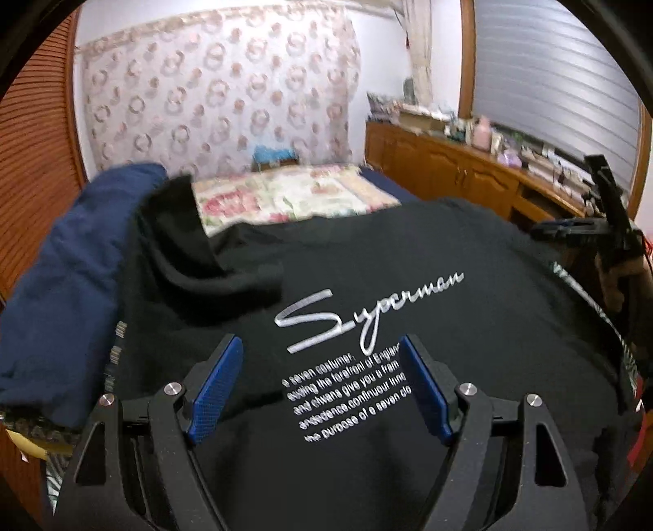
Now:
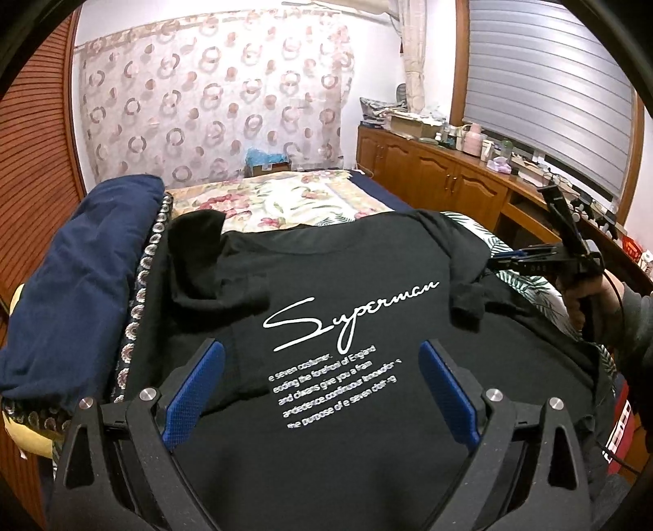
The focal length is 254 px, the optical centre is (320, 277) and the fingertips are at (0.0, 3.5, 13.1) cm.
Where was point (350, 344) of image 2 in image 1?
[374, 343]
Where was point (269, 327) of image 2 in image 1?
[282, 325]
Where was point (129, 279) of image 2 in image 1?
[124, 271]
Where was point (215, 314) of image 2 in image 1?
[223, 309]
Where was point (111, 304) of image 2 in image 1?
[103, 299]
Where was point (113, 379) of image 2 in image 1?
[101, 384]
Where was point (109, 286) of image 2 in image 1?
[102, 280]
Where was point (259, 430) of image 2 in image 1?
[271, 443]
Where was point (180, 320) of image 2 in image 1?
[183, 317]
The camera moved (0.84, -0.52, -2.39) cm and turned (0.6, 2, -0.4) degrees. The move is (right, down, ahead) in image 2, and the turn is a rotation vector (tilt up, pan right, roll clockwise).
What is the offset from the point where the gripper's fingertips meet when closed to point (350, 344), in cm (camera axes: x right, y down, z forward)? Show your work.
Same point in image 1: (374, 343)
Lens distortion: too large to triangulate
Estimated depth ~ 21.0 cm
Right of the camera ~ 2.6 cm
Down from the camera ~ 5.7 cm
Offset = (right, down, depth) - fingertips = (2.6, 5.7, 21.0) - (0.0, 3.5, 13.1) = (2.6, 2.2, 7.9) cm
Between the fingers? no
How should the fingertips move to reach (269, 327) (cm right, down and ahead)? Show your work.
Same point in image 1: (282, 325)
Lens distortion: small
Without the rotation = (282, 325) rotated by (-0.6, -2, 0.4) degrees = (272, 328)
Shift in x = 272 - 269 = 3 px, too small to triangulate
Estimated depth ~ 22.0 cm
Right of the camera ~ -4.5 cm
Down from the camera ~ 4.5 cm
Offset = (right, down, depth) - fingertips = (-4.5, 4.5, 22.0) - (0.0, 3.5, 13.1) = (-4.5, 1.0, 8.9) cm
Between the fingers? no
